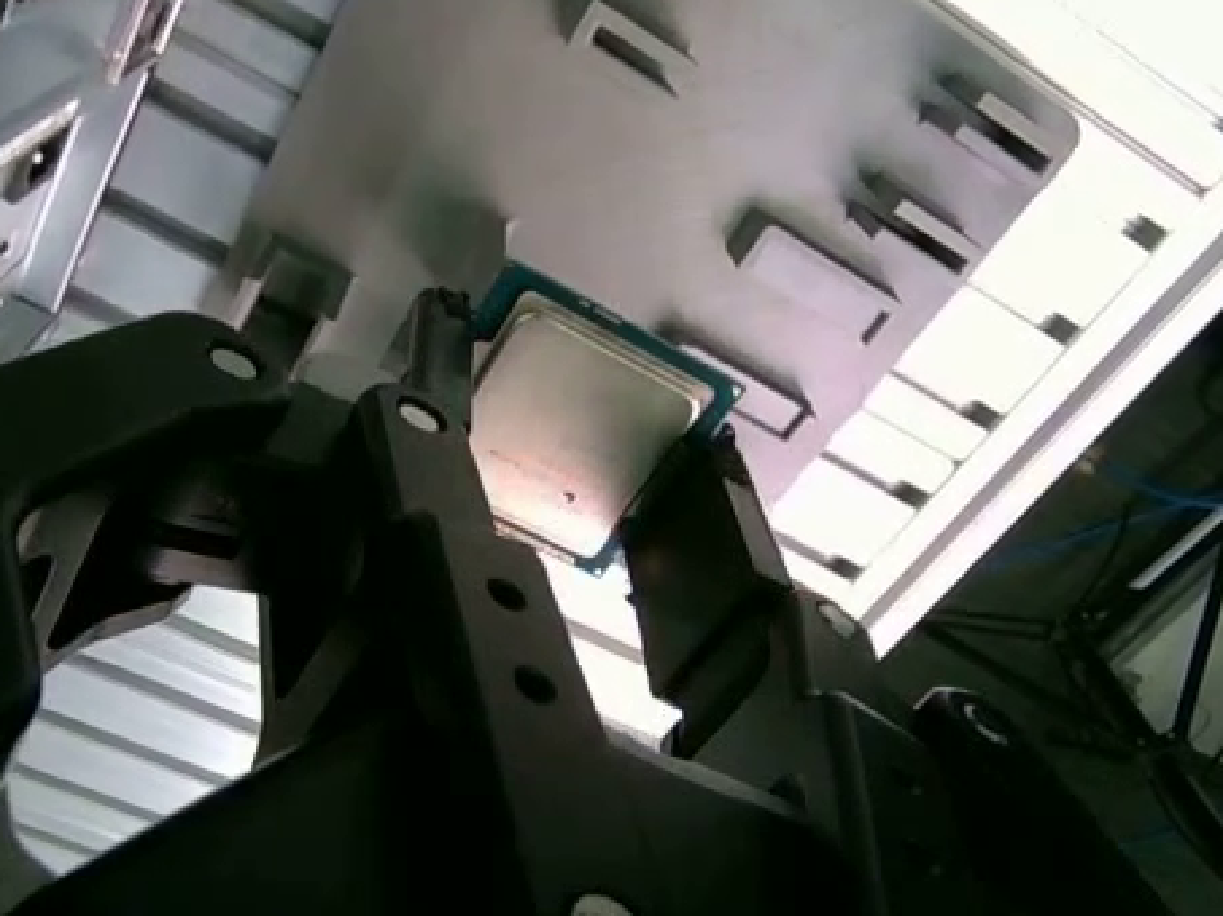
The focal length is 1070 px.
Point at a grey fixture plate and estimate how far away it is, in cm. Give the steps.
Location: (801, 95)
Edge pixels: (341, 18), (944, 299)
Size in the image = √((944 - 341)² + (299 - 18)²) = 665 px
True size ≈ 21.4 cm
Distance from the camera = focal length × true size / size in the image = 1070 × 21.4 / 665 = 34.4 cm
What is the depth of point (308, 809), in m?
0.071
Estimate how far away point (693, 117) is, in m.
0.328
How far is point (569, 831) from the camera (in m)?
0.068
